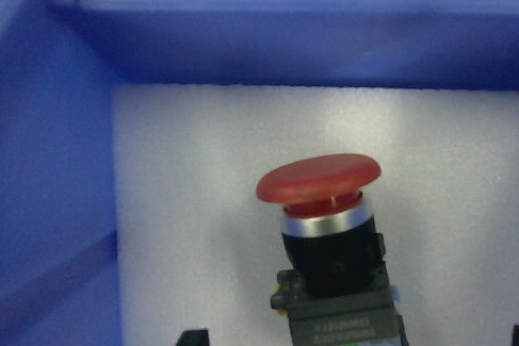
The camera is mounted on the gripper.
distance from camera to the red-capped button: 143 mm.
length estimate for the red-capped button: 37 mm.
